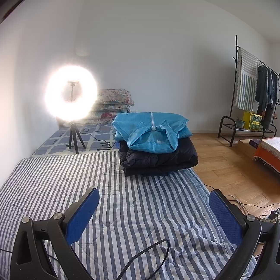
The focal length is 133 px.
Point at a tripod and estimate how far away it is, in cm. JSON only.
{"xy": [71, 95], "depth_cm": 60.2}
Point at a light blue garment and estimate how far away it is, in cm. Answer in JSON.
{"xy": [152, 131], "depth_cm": 53.9}
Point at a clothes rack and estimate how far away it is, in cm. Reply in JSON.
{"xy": [234, 85], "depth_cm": 163.6}
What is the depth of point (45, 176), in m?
0.457
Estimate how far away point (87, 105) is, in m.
0.686
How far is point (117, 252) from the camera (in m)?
0.248
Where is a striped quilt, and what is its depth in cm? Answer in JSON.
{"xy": [130, 204], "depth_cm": 39.3}
